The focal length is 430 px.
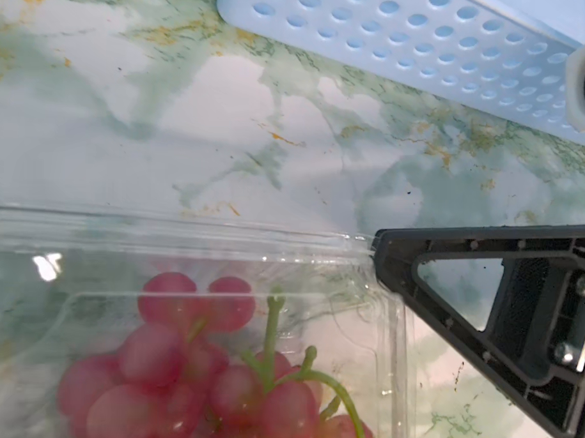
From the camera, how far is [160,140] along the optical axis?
191 millimetres

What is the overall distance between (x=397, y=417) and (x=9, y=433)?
5.98 inches

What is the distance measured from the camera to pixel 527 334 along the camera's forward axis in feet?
0.448

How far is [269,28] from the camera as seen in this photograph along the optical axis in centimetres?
20.3

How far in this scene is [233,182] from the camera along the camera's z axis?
0.650ft

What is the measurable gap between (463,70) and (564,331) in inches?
5.38

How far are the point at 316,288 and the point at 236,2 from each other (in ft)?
0.397

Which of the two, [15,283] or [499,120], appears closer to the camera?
[15,283]

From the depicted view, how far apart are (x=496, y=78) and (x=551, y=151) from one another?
0.340 ft

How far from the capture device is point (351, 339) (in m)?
0.203

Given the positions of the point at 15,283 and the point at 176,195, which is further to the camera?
the point at 176,195

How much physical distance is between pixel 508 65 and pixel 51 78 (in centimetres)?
19.7

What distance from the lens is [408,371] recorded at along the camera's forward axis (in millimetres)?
210

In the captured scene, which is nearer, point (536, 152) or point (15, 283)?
point (15, 283)

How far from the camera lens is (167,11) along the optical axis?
0.663ft

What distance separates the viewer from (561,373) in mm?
120

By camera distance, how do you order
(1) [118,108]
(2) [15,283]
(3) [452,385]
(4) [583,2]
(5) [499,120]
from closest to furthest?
(2) [15,283], (1) [118,108], (3) [452,385], (5) [499,120], (4) [583,2]

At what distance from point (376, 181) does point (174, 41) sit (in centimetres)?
11.1

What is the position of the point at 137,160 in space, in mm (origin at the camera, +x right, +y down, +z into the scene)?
(-59, -22, 187)

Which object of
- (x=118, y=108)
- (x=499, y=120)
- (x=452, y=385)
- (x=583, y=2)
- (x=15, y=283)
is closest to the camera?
(x=15, y=283)

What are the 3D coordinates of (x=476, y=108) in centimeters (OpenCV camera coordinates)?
(11.3, -6.3, 24.9)

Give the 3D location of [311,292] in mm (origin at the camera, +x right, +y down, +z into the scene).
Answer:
(10, 32, 200)

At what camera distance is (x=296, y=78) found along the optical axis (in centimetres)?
21.8
